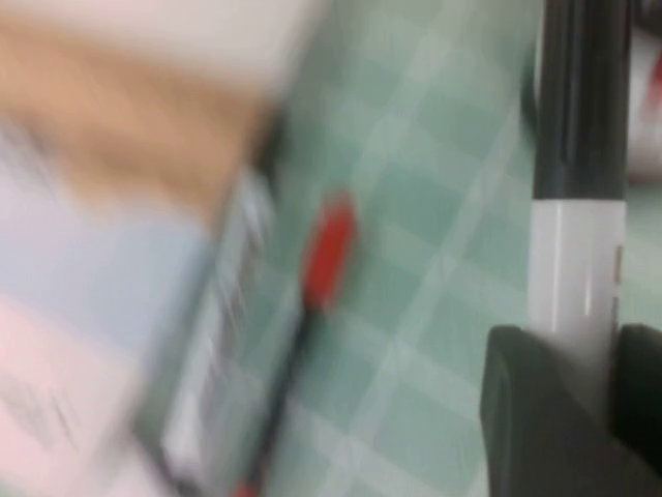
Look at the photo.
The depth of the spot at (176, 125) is 28.2 cm.
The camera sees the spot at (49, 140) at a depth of 28.9 cm.
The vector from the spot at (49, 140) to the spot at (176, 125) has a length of 6.0 cm.
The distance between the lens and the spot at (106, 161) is 28.2 cm.
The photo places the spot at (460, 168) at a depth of 27.2 cm.
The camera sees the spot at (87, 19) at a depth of 30.1 cm.
